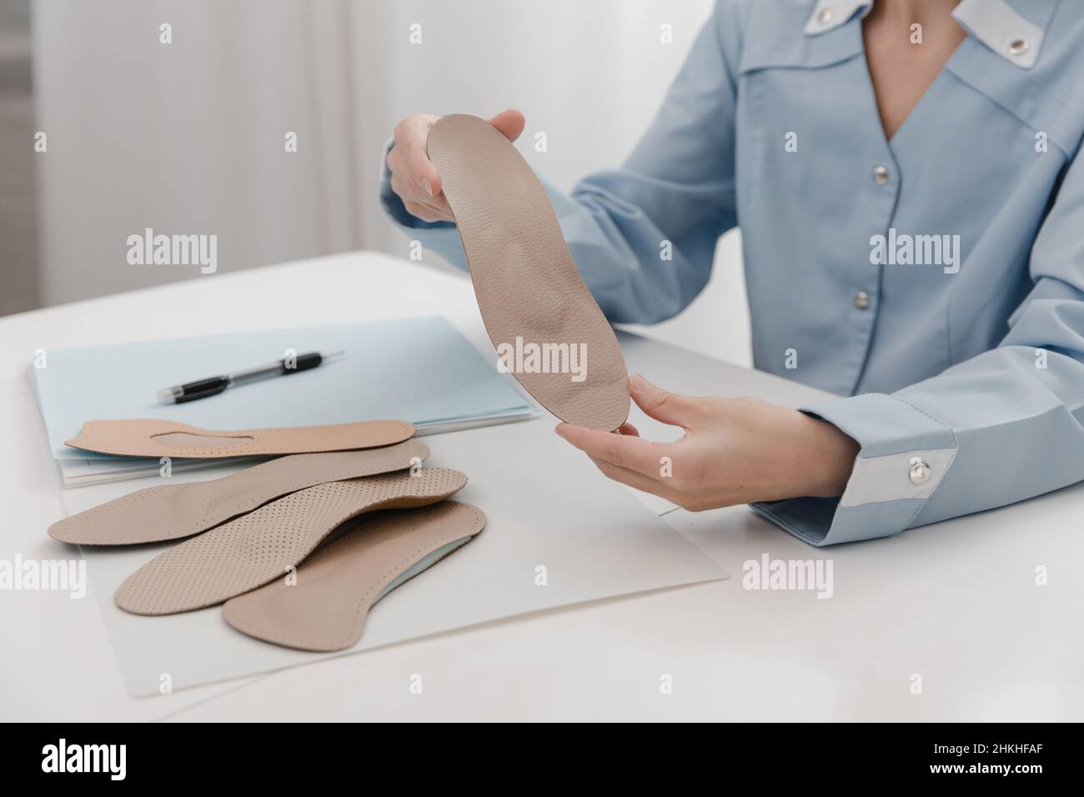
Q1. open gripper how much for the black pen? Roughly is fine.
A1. 1cm

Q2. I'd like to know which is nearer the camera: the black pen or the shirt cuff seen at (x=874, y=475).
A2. The shirt cuff is the nearer one.

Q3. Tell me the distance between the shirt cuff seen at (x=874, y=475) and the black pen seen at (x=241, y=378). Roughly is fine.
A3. 45cm or so.

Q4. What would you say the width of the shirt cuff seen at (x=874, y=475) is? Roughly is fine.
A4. Close to 10cm.

